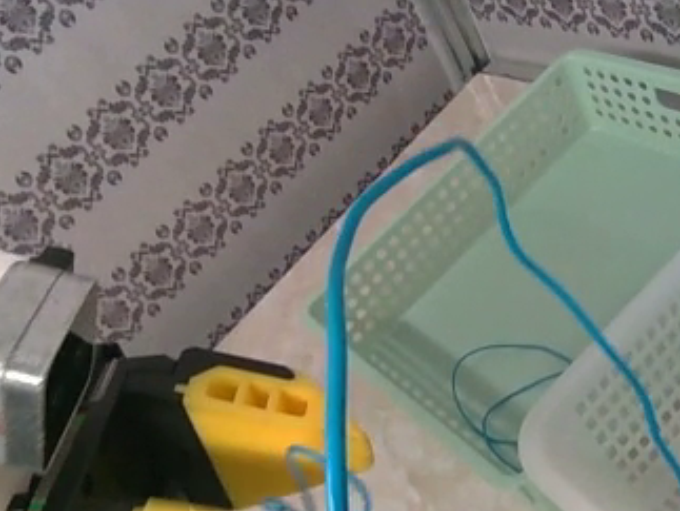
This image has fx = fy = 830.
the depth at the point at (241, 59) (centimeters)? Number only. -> 80.5
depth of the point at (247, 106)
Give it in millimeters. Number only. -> 825
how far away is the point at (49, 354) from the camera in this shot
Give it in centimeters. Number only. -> 20.3
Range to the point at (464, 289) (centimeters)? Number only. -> 70.2
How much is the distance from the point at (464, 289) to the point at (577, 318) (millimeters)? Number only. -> 114
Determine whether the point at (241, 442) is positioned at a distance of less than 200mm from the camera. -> No
